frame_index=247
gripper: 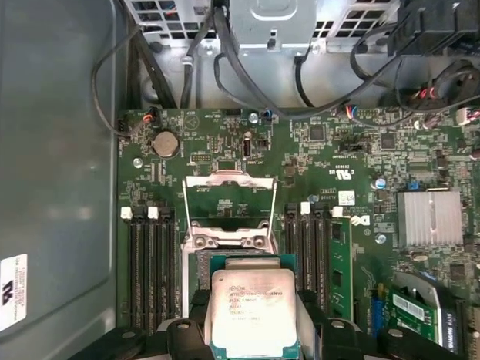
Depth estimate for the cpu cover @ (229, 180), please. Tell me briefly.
The scene depth at the cpu cover @ (229, 180) is 9.6in.

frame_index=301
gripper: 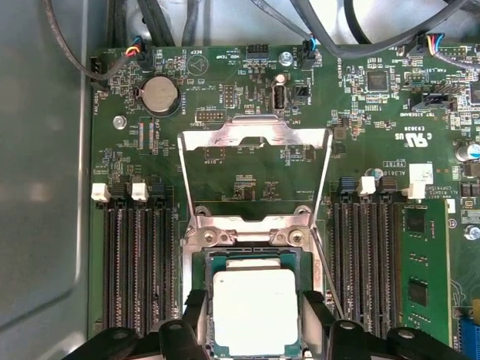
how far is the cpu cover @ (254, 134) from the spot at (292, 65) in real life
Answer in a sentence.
The vector from the spot at (292, 65) to the cpu cover @ (254, 134) has a length of 1.9in.

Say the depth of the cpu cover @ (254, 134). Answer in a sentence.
The z-distance from the camera to the cpu cover @ (254, 134) is 6.4in.

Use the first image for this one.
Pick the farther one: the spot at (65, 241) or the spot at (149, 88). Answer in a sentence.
Between the spot at (65, 241) and the spot at (149, 88), the more distant from the lens is the spot at (149, 88).

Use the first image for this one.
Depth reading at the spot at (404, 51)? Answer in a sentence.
The image puts the spot at (404, 51) at a depth of 8.0in.

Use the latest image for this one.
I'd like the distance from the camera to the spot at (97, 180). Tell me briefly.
Measured from the camera, the spot at (97, 180) is 6.7in away.

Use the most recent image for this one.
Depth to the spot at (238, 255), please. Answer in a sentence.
The distance from the camera to the spot at (238, 255) is 6.3in.

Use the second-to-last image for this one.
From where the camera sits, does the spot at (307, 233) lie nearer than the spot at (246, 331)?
no

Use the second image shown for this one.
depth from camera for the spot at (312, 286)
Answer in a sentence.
Judging by eye, the spot at (312, 286) is 6.4in from the camera.

